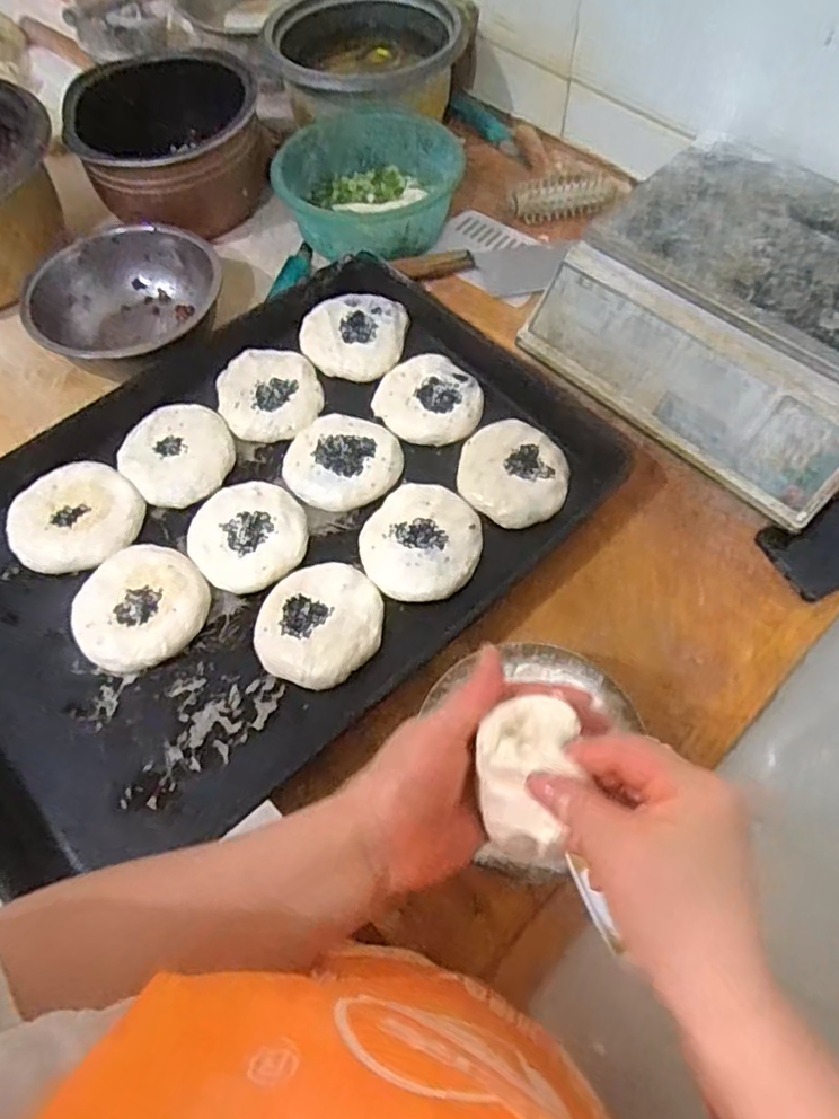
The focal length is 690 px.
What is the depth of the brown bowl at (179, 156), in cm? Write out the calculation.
Opposite edges: (65, 144), (270, 144)
Actual size ≈ 25.4 cm
Size in pixels = 270 - 65 = 205 px
Distance = focal length * actual size / size in pixels = 690 * 25.4 / 205 = 85.5 cm
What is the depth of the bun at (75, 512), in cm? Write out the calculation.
Opposite edges: (6, 518), (145, 518)
Actual size ≈ 12.5 cm
Size in pixels = 145 - 6 = 139 px
Distance = focal length * actual size / size in pixels = 690 * 12.5 / 139 = 62.1 cm
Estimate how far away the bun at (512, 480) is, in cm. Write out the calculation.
Opposite edges: (456, 475), (570, 475)
Actual size ≈ 10.5 cm
Size in pixels = 570 - 456 = 114 px
Distance = focal length * actual size / size in pixels = 690 * 10.5 / 114 = 63.6 cm
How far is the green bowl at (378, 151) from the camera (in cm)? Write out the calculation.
Opposite edges: (269, 173), (464, 173)
Actual size ≈ 22.5 cm
Size in pixels = 464 - 269 = 195 px
Distance = focal length * actual size / size in pixels = 690 * 22.5 / 195 = 79.6 cm
